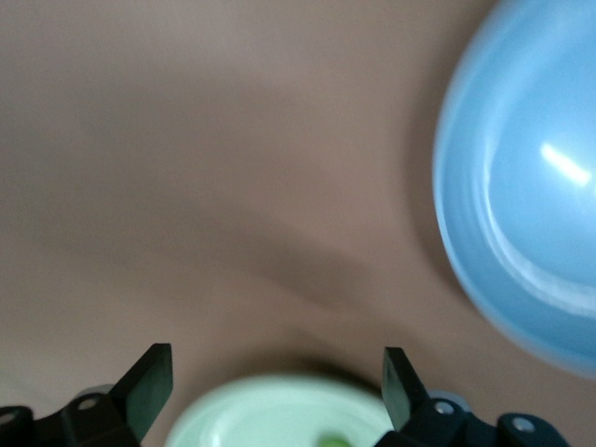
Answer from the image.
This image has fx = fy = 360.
How far ahead of your fingertips is the blue plate at pixel (514, 176), counting only the way the gripper faces? Answer: 0.6 inches
I'm aiming for the blue plate at pixel (514, 176): left or right from here? Answer: right
